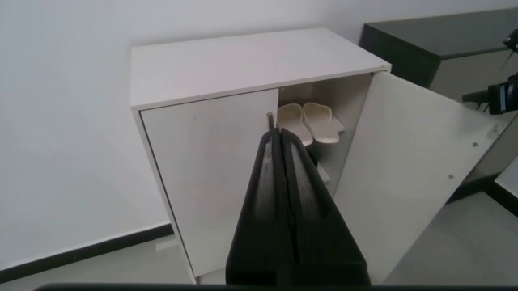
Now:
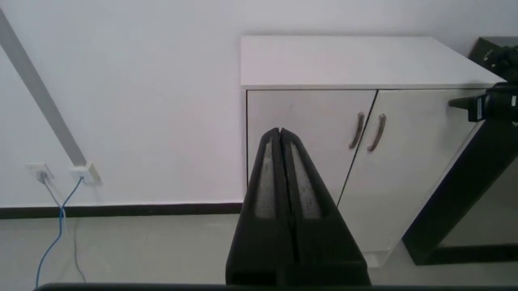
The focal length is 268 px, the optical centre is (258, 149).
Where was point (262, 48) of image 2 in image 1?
[156, 59]
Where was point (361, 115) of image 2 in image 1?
[269, 114]
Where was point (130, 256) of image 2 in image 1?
out of view
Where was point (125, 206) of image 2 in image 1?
[39, 260]
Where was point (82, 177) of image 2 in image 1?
out of view
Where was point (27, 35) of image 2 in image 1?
out of view
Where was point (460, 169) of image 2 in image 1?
hidden
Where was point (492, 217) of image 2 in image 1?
hidden
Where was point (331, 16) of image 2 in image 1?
[226, 17]
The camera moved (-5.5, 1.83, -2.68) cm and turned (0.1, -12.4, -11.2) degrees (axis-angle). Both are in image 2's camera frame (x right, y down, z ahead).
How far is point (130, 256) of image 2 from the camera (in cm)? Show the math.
Same point in image 1: out of view, so can't triangulate
Depth by eye ≈ 98.2 cm
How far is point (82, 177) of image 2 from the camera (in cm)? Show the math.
Same point in image 1: out of view, so can't triangulate
Depth by eye ≈ 90.8 cm
